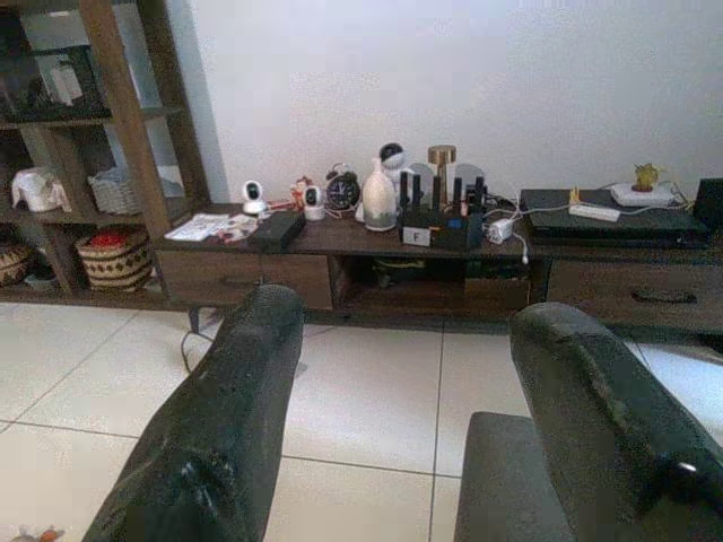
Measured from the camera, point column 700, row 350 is 1296 millimetres away.
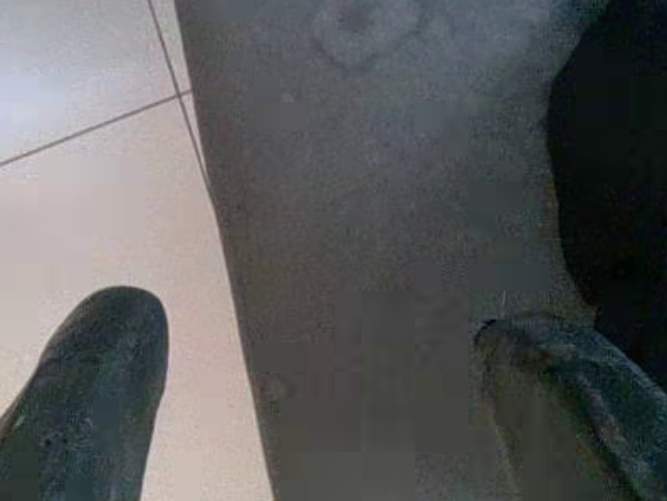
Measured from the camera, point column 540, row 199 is 459 millimetres away.
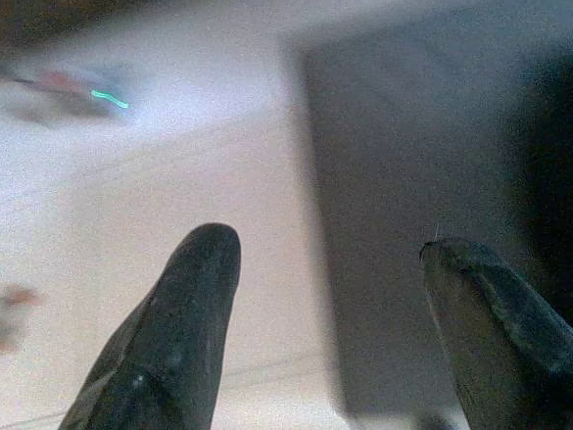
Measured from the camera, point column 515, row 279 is 73 millimetres away.
